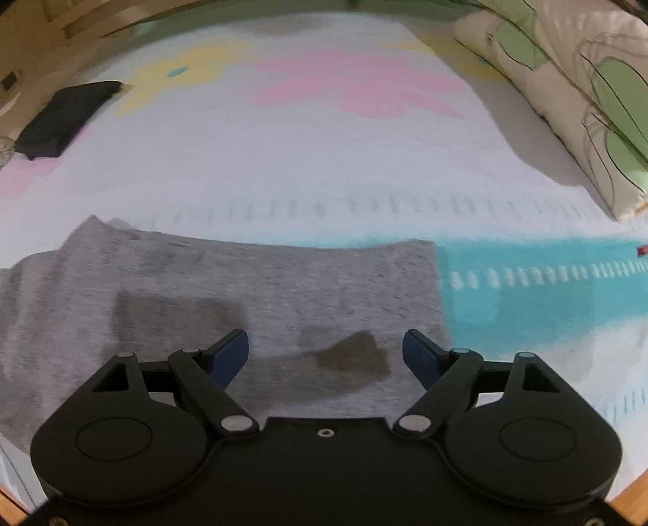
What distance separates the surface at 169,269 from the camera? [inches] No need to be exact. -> 9 inches
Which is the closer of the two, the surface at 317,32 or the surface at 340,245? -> The surface at 340,245
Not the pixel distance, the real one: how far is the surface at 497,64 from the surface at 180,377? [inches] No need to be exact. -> 24 inches
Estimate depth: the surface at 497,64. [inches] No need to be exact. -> 15 inches
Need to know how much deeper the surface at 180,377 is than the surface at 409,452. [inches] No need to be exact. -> 1 inch
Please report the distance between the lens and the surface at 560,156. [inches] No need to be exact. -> 12 inches
